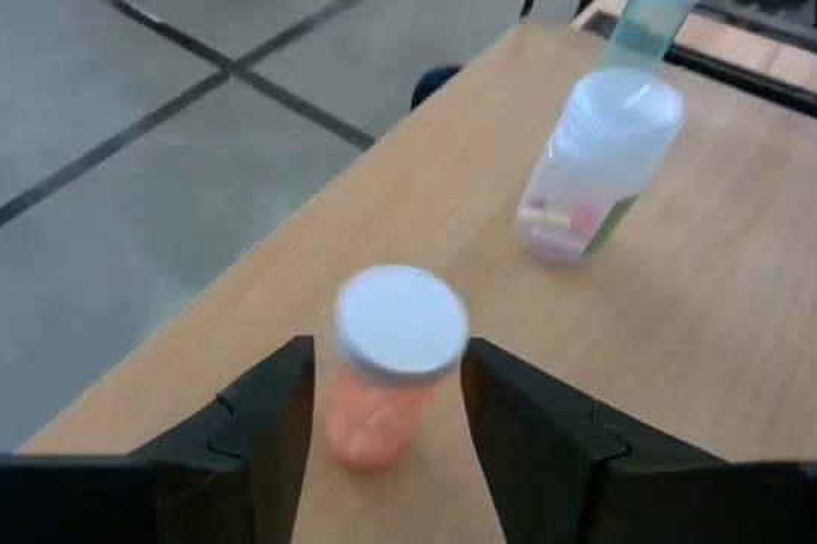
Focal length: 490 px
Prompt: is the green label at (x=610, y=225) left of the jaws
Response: No.

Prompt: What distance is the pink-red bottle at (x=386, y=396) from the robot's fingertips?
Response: 1.2 centimeters.

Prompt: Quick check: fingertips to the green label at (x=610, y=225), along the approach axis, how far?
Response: 6.5 centimeters.

